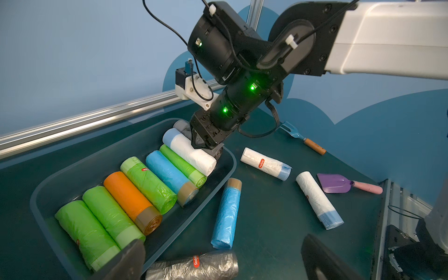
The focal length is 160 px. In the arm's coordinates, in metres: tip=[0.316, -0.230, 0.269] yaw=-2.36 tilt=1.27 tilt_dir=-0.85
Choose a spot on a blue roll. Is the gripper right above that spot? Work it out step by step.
Blue roll: pixel (159, 164)
Spot straight below the gripper: below the image
Error right in the image: about -0.109 m
Error up in the image: about 0.210 m
Image right, in the arm's axes = (cos(yaw), sin(yaw)) = (cos(-2.36), sin(-2.36)) = (-0.710, -0.704)
Image up, in the arm's axes = (-sin(yaw), cos(yaw)) = (0.704, -0.710)
Move = error right * image right + error up * image up = -0.109 * (-0.710, -0.704) + 0.210 * (0.704, -0.710) = (0.225, -0.072) m
Goal = tip + move = (0.316, -0.230) + (0.225, -0.072) = (0.541, -0.302) m
Distance to move = sqrt(0.225^2 + (-0.072)^2) = 0.236 m
Lined up (within 0.02 m)? 0.236 >= 0.02, so no
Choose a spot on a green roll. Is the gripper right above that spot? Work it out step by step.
Green roll: pixel (98, 248)
Spot straight below the gripper: below the image
Error right in the image: about -0.162 m
Error up in the image: about 0.045 m
Image right, in the arm's axes = (cos(yaw), sin(yaw)) = (cos(-2.36), sin(-2.36)) = (-0.710, -0.704)
Image up, in the arm's axes = (-sin(yaw), cos(yaw)) = (0.704, -0.710)
Move = error right * image right + error up * image up = -0.162 * (-0.710, -0.704) + 0.045 * (0.704, -0.710) = (0.147, 0.082) m
Goal = tip + move = (0.316, -0.230) + (0.147, 0.082) = (0.463, -0.148) m
Distance to move = sqrt(0.147^2 + 0.082^2) = 0.168 m
Lined up (within 0.02 m)? 0.168 >= 0.02, so no
